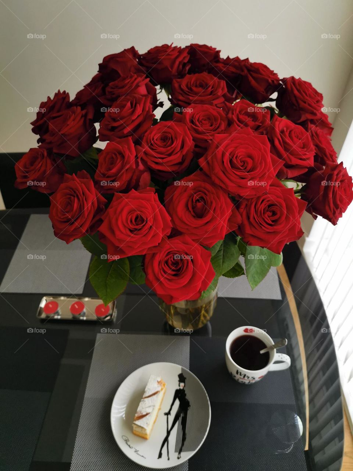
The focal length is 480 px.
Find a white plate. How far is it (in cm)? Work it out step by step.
Pixel: (159, 428)
Endpoints: (142, 465), (180, 366)
Size in pixels = √((180 − 142)² + (465 − 366)²) = 106 px
Physical size ≈ 19.3 cm
Distance = focal length × physical size / size in pixels = 480 × 19.3 / 106 = 87.4 cm
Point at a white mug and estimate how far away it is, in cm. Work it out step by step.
Pixel: (254, 373)
Endpoints: (225, 345), (285, 369)
Size in pixels = √((285 − 225)² + (369 − 345)²) = 65 px
Physical size ≈ 12.2 cm
Distance = focal length × physical size / size in pixels = 480 × 12.2 / 65 = 90.1 cm
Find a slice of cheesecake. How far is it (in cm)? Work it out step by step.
Pixel: (149, 407)
Endpoints: (139, 436), (159, 376)
Size in pixels = √((159 − 139)² + (436 − 376)²) = 63 px
Physical size ≈ 11.4 cm
Distance = focal length × physical size / size in pixels = 480 × 11.4 / 63 = 86.9 cm
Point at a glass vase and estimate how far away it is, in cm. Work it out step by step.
Pixel: (189, 312)
Endpoints: (166, 318), (215, 305)
Size in pixels = √((215 − 166)² + (318 − 305)²) = 51 px
Physical size ≈ 10.6 cm
Distance = focal length × physical size / size in pixels = 480 × 10.6 / 51 = 99.8 cm
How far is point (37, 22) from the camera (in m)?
1.36
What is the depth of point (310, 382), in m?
0.98
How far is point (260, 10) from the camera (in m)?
1.32
